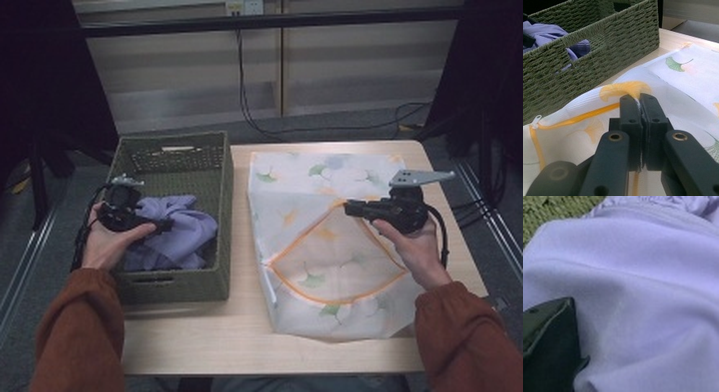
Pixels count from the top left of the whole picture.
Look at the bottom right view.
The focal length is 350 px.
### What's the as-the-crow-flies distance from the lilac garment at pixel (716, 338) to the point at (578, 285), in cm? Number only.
4.0

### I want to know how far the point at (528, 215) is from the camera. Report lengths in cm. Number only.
21.7

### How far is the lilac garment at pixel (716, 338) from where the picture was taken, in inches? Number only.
3.4

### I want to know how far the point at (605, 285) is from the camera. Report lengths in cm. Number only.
9.6

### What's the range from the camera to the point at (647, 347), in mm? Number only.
92

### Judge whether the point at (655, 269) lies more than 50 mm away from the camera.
yep

